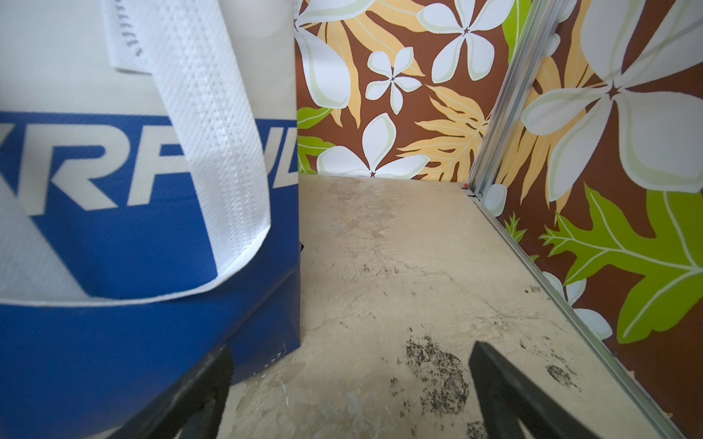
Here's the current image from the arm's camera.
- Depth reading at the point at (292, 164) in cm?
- 12.0 centimetres
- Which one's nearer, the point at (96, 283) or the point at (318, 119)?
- the point at (96, 283)
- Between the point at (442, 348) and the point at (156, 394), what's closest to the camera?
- the point at (156, 394)
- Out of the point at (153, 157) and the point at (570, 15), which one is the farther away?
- the point at (570, 15)
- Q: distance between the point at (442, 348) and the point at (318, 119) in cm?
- 39.2 centimetres
